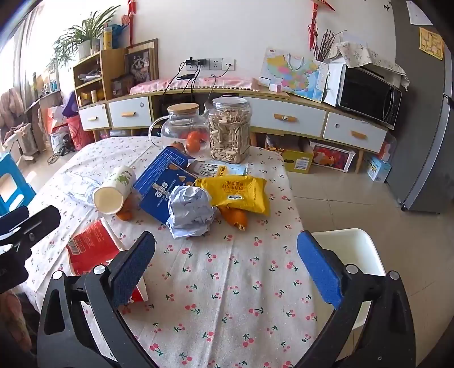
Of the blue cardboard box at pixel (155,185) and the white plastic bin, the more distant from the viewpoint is the white plastic bin.
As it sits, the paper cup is 73 mm tall.
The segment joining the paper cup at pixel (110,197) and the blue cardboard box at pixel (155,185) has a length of 83 mm.
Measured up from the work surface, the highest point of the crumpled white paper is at 78 mm.
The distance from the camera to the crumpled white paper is 241 mm.
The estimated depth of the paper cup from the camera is 241 mm.
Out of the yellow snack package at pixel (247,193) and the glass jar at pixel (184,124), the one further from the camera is the glass jar.
